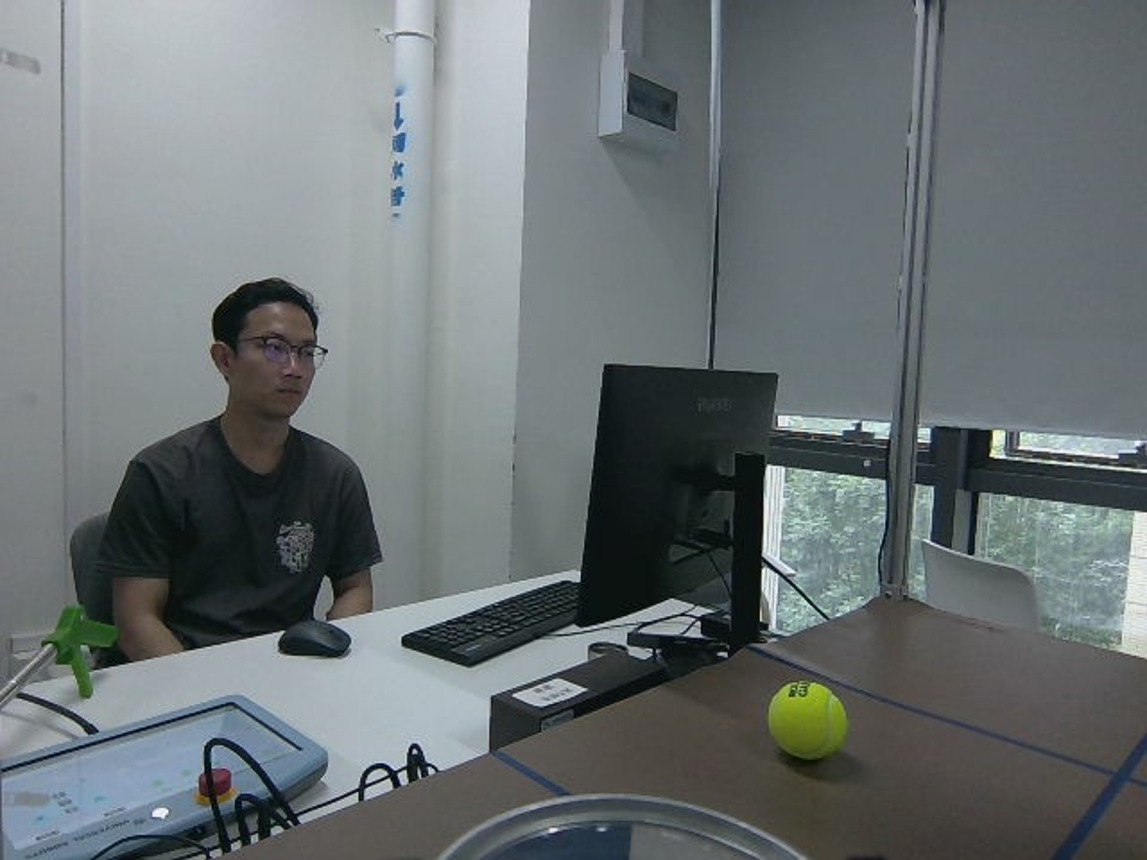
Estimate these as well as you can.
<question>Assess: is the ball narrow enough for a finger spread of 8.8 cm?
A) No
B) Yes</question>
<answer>B)</answer>
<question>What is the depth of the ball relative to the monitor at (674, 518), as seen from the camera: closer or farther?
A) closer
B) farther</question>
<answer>A)</answer>
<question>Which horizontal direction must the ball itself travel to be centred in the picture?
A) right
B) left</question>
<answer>B)</answer>
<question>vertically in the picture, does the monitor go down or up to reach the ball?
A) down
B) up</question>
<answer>A)</answer>
